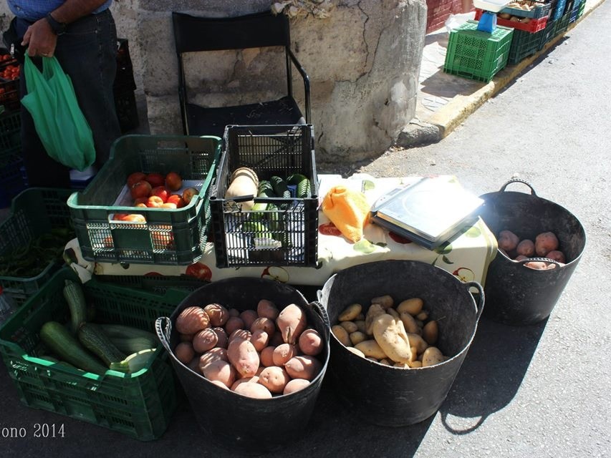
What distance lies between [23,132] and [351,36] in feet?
8.16

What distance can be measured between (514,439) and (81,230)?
232 cm

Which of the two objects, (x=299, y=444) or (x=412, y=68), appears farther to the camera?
(x=412, y=68)

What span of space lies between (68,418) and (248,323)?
103cm

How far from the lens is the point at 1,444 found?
8.53 feet

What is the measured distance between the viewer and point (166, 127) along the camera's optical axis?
4.31 metres

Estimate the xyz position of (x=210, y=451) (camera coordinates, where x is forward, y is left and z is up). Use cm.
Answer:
(258, 46, -106)

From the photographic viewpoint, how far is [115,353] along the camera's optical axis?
2.73 metres

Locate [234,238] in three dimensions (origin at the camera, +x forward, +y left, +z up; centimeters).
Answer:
(261, 34, -5)

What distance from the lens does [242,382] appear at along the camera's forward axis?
92.6 inches

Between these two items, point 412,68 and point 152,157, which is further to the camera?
point 412,68

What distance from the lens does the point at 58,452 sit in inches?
101

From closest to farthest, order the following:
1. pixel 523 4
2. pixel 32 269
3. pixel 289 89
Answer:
pixel 32 269
pixel 289 89
pixel 523 4

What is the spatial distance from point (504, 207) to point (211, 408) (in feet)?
7.37

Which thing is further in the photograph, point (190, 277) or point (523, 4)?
point (523, 4)

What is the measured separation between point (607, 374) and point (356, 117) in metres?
2.76

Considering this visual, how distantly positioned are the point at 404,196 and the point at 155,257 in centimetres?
142

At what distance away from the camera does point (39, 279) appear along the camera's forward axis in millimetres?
2862

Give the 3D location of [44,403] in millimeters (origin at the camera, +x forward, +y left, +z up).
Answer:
(2710, 1313, -879)

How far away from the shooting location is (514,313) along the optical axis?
126 inches

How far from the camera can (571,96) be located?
21.3 feet

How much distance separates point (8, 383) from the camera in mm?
2891

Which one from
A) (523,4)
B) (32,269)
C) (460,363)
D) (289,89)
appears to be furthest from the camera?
(523,4)
